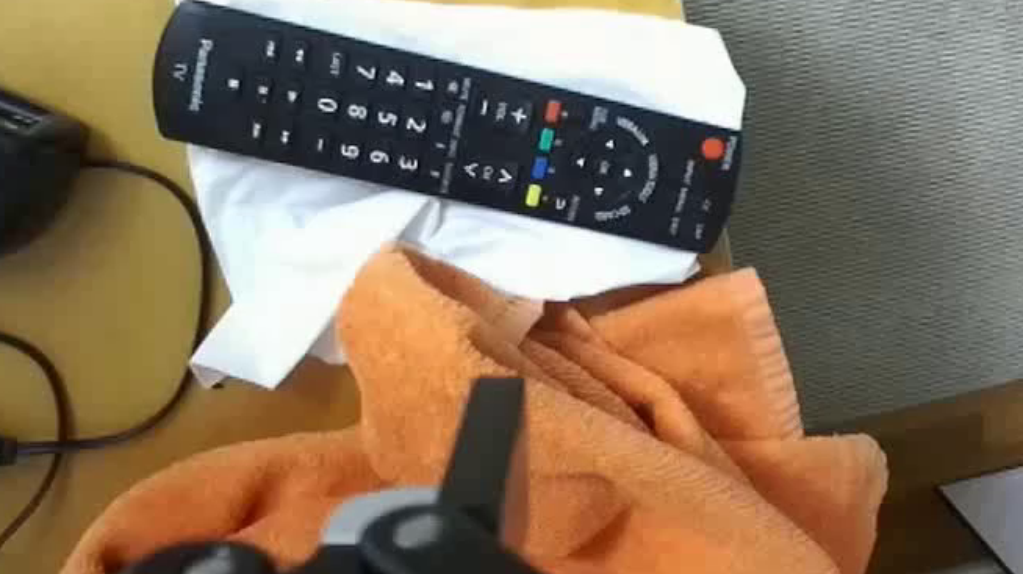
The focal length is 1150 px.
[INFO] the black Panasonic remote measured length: 8.3 inches
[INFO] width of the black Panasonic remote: 1.9 inches
